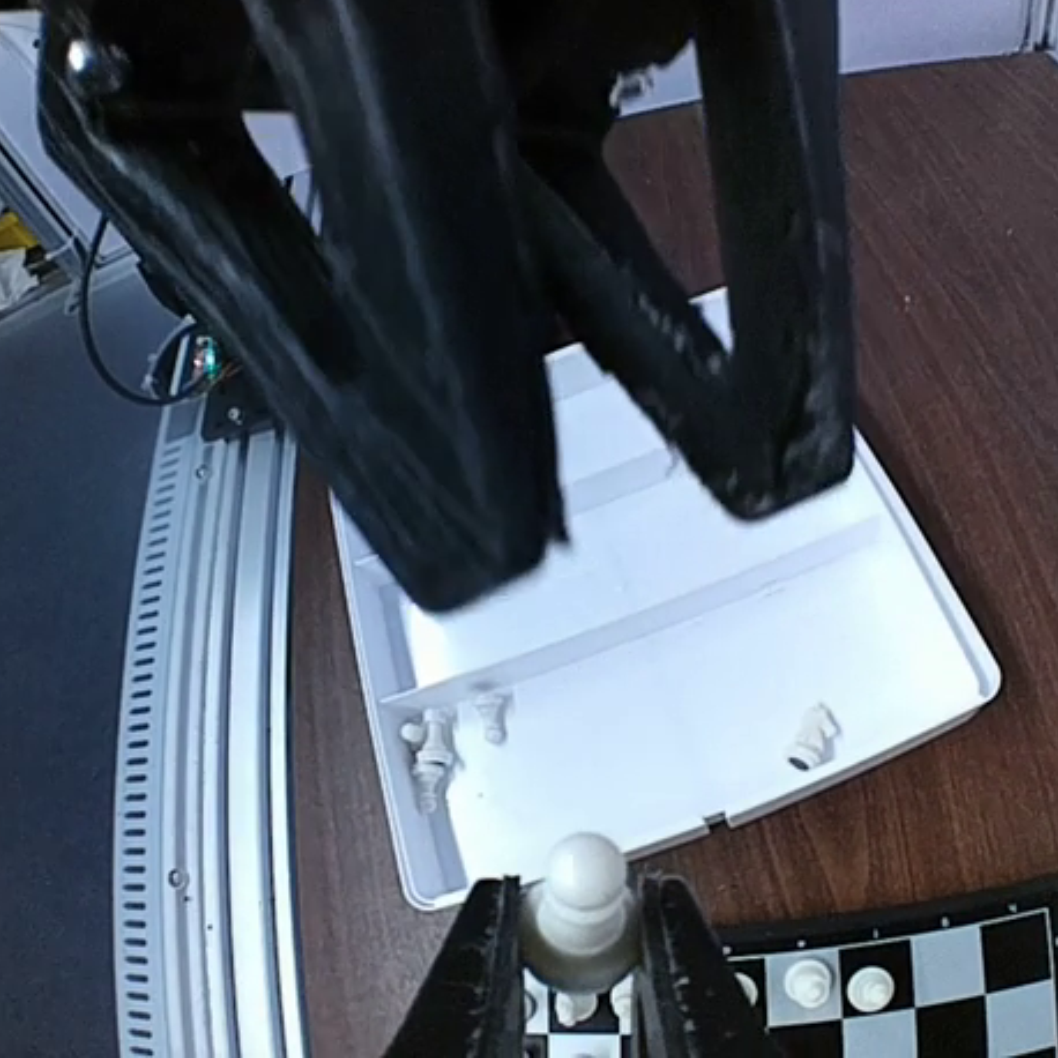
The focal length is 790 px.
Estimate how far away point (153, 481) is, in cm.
52.2
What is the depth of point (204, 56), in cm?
6.3
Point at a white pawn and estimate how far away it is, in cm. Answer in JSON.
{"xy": [578, 925], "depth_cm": 7.3}
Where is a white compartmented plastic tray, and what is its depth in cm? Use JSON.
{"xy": [664, 652], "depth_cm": 37.8}
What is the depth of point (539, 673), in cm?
38.5
